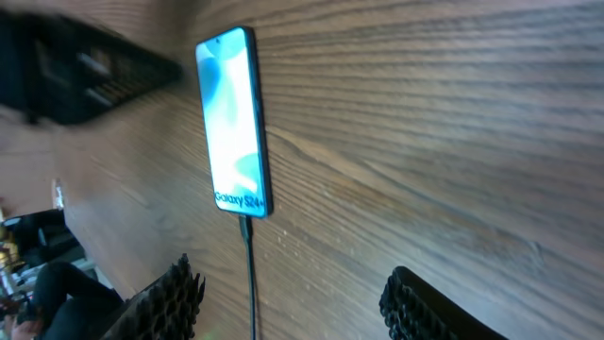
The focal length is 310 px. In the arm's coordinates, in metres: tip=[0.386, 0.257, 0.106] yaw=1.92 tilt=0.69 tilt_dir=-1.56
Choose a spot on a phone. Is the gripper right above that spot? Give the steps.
Phone: at (225, 53)
Spot straight below the gripper: (418, 195)
Gap right in the picture: about -0.163 m
Gap up in the picture: about 0.094 m
Picture right, in the arm's axes = (cos(yaw), sin(yaw)) = (cos(1.92), sin(1.92)) = (-0.342, 0.940)
Picture up, in the arm's axes = (-sin(yaw), cos(yaw)) = (-0.940, -0.342)
Move = gap right * picture right + gap up * picture up = -0.163 * (-0.342, 0.940) + 0.094 * (-0.940, -0.342) = (-0.033, -0.185) m
Target = tip + move = (0.386, 0.257) + (-0.033, -0.185) = (0.353, 0.072) m
Distance to move = sqrt((-0.033)^2 + (-0.185)^2) = 0.188 m
Lined up (within 0.02 m)? 0.188 >= 0.02, so no
